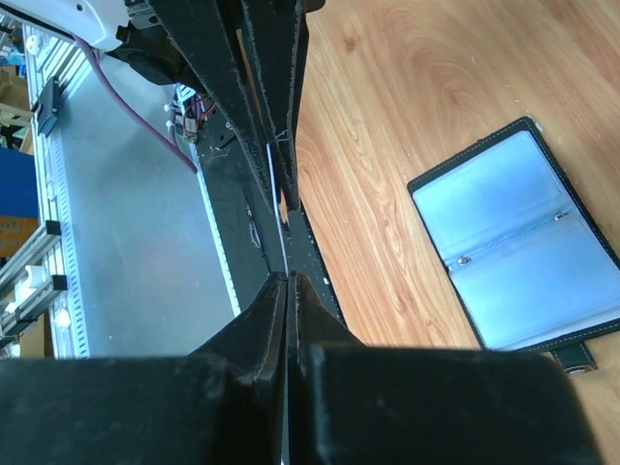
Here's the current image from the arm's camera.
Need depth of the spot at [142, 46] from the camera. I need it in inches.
15.7 inches.
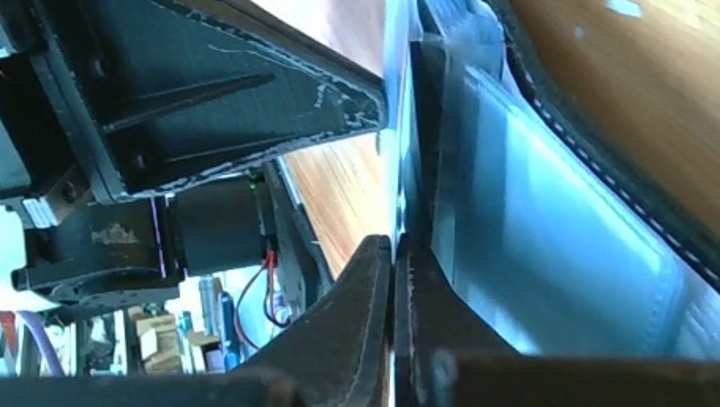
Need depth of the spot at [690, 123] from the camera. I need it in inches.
4.0 inches.
